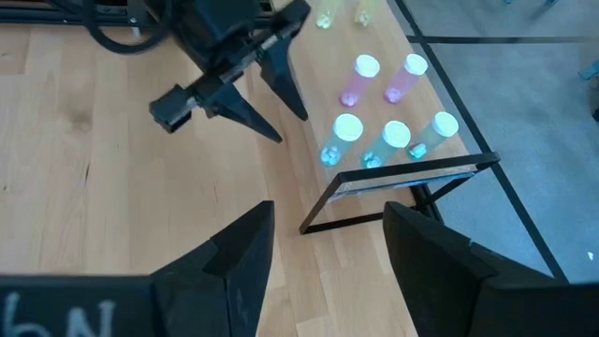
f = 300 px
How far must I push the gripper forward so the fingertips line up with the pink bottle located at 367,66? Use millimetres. 245
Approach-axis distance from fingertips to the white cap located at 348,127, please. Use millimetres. 180
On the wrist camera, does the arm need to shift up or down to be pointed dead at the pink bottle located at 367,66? up
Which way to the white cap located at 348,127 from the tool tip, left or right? right
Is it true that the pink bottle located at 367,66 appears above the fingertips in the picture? yes
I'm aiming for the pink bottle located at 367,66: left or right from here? right
